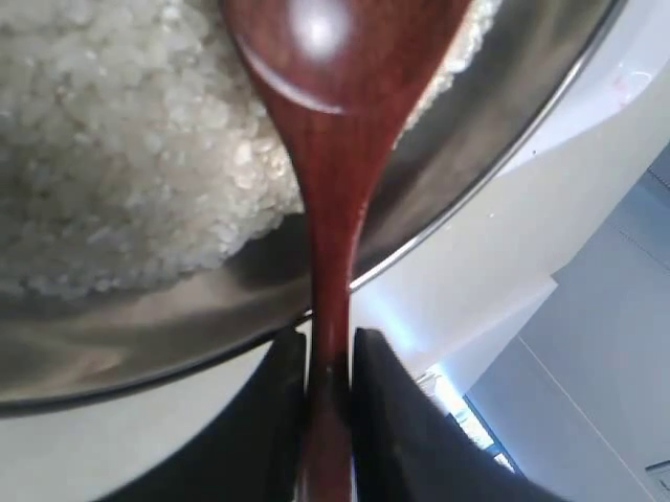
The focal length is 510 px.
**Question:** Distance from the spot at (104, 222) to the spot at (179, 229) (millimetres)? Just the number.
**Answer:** 17

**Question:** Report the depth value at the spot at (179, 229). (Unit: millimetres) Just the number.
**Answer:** 109

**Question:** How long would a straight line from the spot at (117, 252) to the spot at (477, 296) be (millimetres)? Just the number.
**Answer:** 474

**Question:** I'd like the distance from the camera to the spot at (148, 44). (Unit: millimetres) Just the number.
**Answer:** 83

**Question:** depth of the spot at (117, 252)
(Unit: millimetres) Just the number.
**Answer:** 101

